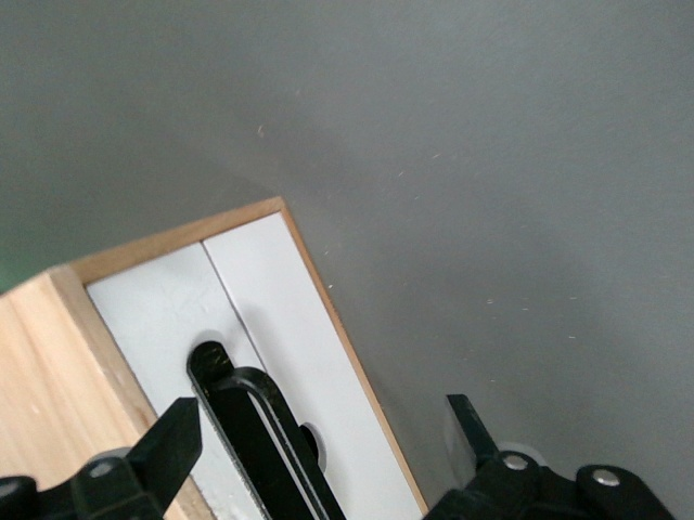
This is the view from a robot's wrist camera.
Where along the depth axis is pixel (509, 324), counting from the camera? 32.4 cm
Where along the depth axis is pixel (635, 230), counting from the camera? 27.8 cm
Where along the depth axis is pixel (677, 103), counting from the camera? 25.1 cm
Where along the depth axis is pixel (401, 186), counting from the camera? 32.2 cm
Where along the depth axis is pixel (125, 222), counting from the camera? 42.7 cm
